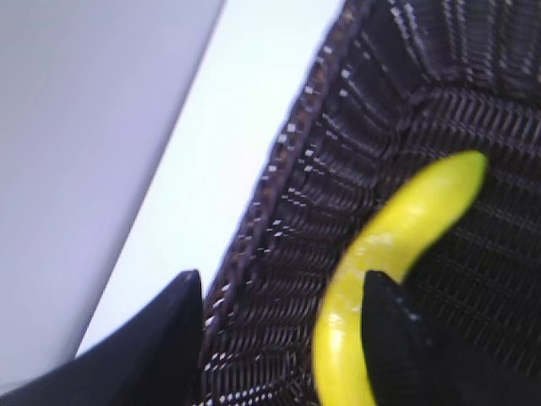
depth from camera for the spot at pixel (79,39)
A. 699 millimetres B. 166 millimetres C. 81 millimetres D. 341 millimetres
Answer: D. 341 millimetres
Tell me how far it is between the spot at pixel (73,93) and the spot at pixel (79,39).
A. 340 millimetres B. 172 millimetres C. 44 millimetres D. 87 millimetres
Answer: C. 44 millimetres
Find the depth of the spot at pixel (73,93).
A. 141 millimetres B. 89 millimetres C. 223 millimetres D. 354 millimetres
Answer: D. 354 millimetres
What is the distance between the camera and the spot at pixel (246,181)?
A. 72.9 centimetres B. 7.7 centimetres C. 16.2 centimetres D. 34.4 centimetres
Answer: D. 34.4 centimetres
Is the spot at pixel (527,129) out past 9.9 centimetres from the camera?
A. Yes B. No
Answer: A. Yes
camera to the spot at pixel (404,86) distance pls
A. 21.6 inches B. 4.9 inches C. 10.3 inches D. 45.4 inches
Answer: C. 10.3 inches
